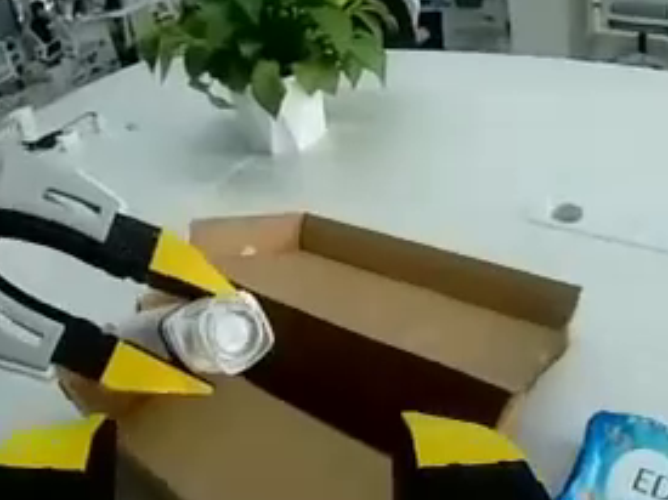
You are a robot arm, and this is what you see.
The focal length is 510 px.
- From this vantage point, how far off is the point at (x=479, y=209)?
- 582 millimeters
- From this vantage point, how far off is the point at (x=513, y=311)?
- 422 millimeters
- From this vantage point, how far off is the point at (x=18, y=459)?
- 74 millimeters
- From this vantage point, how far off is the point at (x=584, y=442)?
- 285 millimeters
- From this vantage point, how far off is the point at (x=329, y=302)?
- 395 millimeters
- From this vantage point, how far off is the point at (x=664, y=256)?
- 449 millimeters
